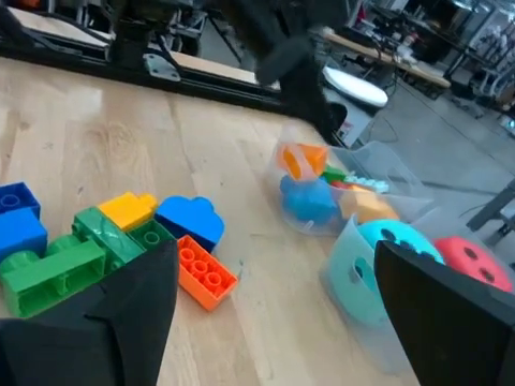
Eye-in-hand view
Hit the yellow brick at (128, 209) from its left side, as seen in the image: would it move toward the picture's middle?
Answer:
Yes
If you swept your gaze across the photo from one side edge to the other, which edge, right or left, should you start from to reach the yellow brick at (128, 209) as early as possible?
Answer:
Left
